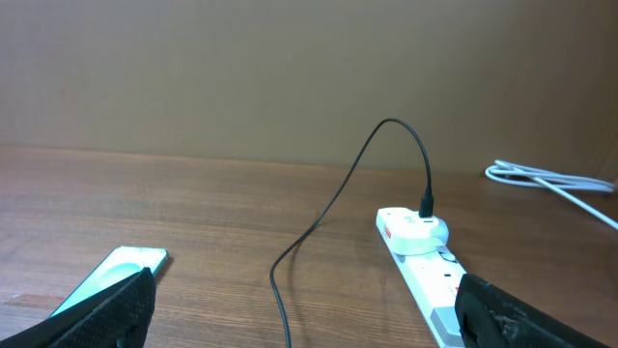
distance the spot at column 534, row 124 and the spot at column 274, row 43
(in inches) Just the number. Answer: 20.1
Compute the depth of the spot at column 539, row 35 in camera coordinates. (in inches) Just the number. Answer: 20.5
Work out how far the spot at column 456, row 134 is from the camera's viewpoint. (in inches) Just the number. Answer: 24.0
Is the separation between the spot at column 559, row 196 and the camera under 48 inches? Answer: Yes.
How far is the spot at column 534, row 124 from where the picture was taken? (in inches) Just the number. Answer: 23.2
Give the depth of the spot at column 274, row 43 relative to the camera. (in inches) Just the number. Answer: 22.0
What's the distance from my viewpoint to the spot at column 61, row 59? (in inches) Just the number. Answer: 23.6
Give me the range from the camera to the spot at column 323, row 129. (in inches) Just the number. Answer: 24.5
